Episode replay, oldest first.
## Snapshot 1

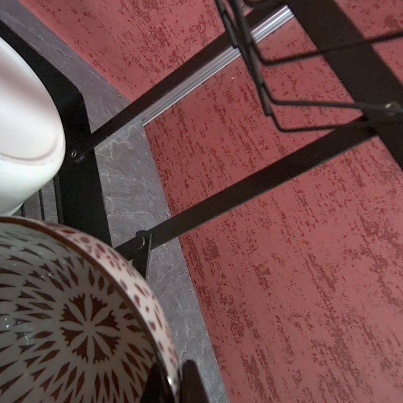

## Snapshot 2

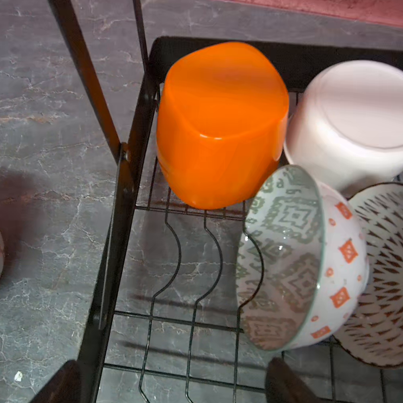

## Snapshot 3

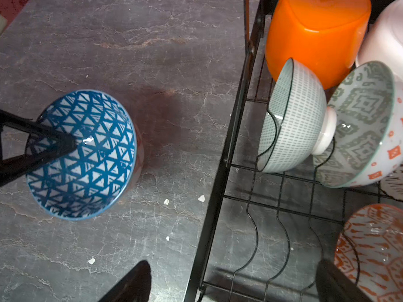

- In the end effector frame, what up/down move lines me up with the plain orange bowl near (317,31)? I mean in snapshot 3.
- That's 0.108 m up, gripper frame.
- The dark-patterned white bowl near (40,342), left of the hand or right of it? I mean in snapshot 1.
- Left, I think.
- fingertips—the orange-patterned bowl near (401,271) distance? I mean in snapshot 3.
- 0.191 m away.
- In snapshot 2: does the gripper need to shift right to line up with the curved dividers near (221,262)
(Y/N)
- Y.
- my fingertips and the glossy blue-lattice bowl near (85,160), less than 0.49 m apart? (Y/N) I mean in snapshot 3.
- Y.
